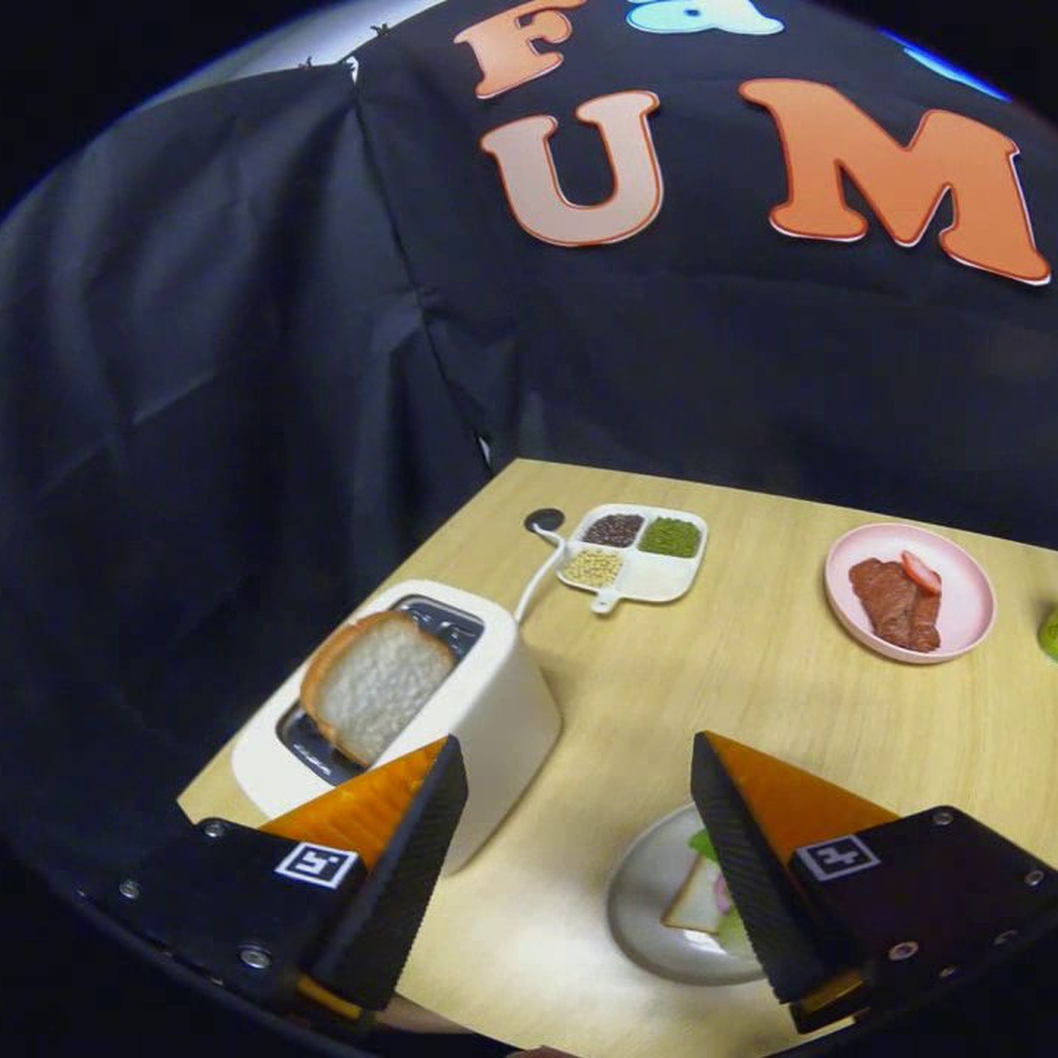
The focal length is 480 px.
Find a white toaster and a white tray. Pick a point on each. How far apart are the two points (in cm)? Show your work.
White toaster: pixel (490, 707), depth ~ 26.7 cm
White tray: pixel (660, 575), depth ~ 51.3 cm
Offset across the image ~ 15.8 cm
Depth offset = 51.3 - 26.7 = 24.6 cm
Total distance = sqrt(offset across the image**2 + depth offset**2) = sqrt(15.8**2 + 24.6**2) = 29.2 cm
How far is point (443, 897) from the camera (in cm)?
26.8
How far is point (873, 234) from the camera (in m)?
0.367
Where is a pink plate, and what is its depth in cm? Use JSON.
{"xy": [876, 541], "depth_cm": 49.3}
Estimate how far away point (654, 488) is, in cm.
67.9
